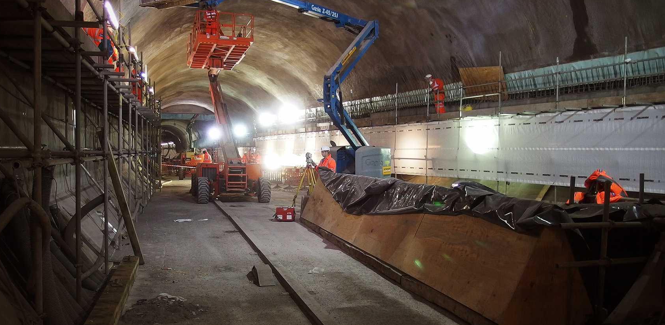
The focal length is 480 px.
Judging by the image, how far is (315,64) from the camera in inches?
872

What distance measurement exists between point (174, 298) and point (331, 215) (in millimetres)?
4485

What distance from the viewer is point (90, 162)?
10720 mm

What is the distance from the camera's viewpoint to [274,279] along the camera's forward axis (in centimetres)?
658

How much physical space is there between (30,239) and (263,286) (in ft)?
9.52

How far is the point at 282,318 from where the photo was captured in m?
5.21

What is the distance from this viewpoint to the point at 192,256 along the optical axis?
26.3ft

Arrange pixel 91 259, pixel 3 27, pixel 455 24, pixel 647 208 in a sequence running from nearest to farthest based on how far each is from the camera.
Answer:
pixel 3 27 < pixel 647 208 < pixel 91 259 < pixel 455 24

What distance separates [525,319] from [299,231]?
6.36m

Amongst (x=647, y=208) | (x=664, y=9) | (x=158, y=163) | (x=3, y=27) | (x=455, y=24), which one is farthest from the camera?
(x=158, y=163)

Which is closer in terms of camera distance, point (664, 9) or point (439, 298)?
point (439, 298)

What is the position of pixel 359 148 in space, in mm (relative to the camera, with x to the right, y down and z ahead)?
(813, -413, 14453)

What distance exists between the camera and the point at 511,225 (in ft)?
16.2

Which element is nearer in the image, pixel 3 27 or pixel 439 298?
pixel 3 27

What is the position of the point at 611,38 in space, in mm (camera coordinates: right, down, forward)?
(6297, -2793, 10652)

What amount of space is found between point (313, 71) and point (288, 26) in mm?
3527

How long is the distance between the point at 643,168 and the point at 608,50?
119 inches

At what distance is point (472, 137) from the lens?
1375cm

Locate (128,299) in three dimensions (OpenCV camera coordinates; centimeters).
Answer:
(-241, 162, 571)

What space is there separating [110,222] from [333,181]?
4.47 meters

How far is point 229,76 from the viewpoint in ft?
97.3

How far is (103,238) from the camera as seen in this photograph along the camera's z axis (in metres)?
7.87

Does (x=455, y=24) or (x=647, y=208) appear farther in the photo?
(x=455, y=24)
